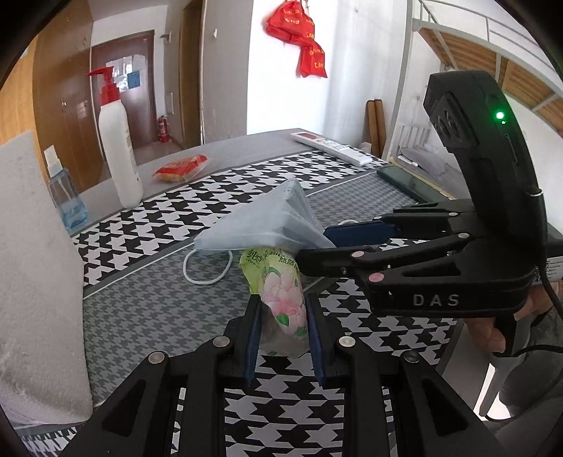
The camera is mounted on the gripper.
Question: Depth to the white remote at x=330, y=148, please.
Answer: 15.3 inches

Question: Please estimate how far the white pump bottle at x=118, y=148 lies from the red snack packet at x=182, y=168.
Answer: 4.3 inches

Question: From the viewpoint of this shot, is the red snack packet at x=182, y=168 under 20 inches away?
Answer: yes

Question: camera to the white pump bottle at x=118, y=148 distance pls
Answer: 7.2 inches

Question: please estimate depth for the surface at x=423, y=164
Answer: 46.9 inches

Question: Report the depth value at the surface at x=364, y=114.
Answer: 70.5 inches

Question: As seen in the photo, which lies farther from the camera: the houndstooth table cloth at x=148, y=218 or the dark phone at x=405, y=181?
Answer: the dark phone

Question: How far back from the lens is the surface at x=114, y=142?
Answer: 7.0 inches

